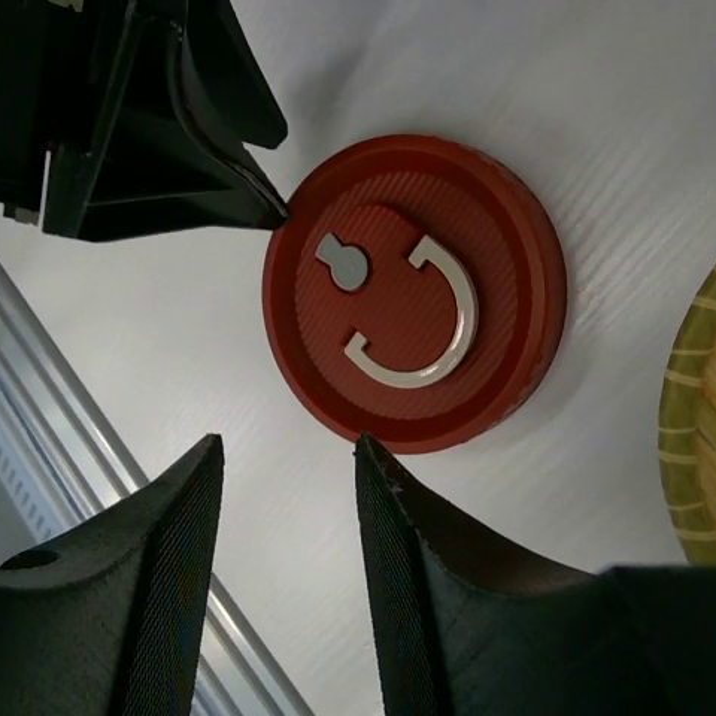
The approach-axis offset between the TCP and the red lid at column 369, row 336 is 7 centimetres.
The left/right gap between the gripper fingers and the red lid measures 3 centimetres to the right.
